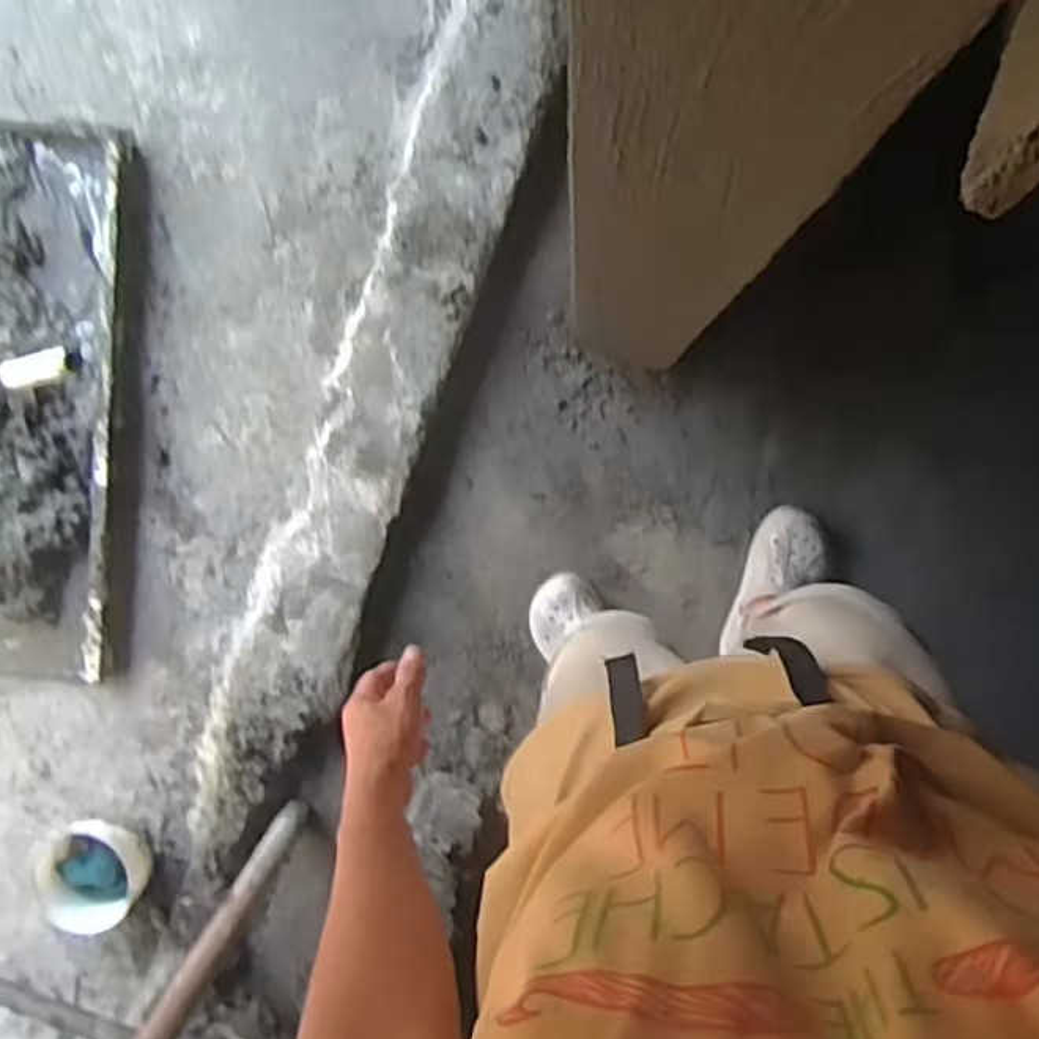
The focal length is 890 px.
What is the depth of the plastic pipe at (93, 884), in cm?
143.3
